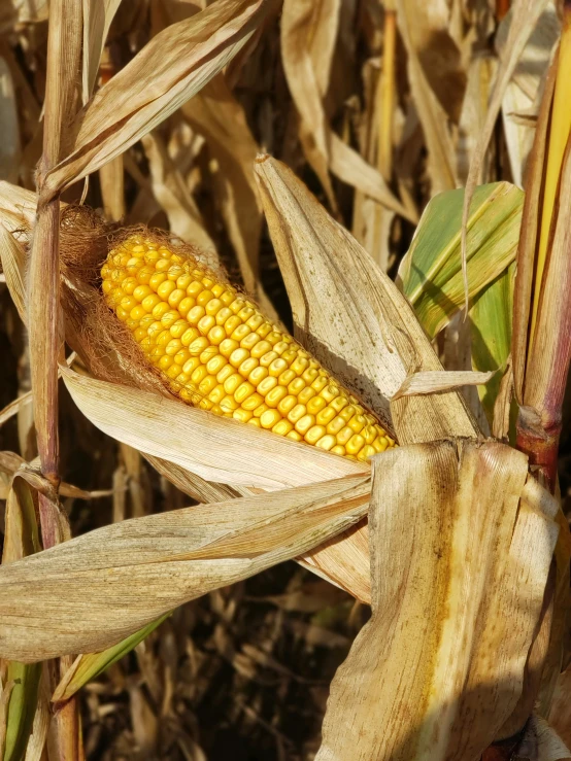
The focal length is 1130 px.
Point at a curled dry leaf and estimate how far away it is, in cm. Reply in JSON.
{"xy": [202, 439], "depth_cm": 53.8}
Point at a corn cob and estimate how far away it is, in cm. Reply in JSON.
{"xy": [231, 352], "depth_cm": 55.3}
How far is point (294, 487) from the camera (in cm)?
52.4
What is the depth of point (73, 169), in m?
0.52
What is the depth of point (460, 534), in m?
0.50
